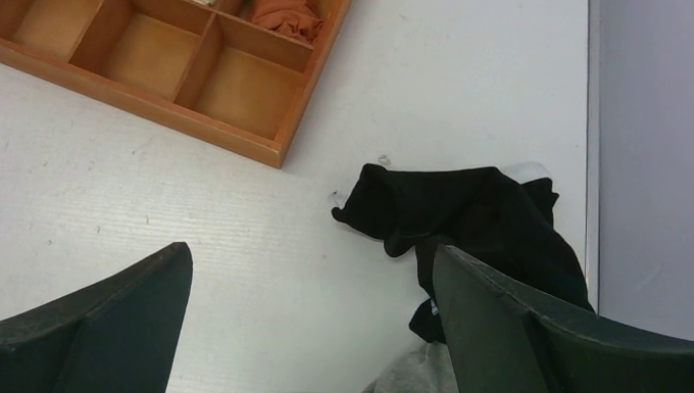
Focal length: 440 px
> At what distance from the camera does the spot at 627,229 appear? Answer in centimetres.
40.1 centimetres.
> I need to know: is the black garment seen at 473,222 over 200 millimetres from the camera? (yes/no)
Yes.
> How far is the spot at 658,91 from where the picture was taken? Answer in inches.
15.3 inches.
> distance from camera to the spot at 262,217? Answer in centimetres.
36.0 centimetres.
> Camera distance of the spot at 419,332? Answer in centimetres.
30.4 centimetres.
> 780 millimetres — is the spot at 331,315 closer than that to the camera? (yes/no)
Yes.
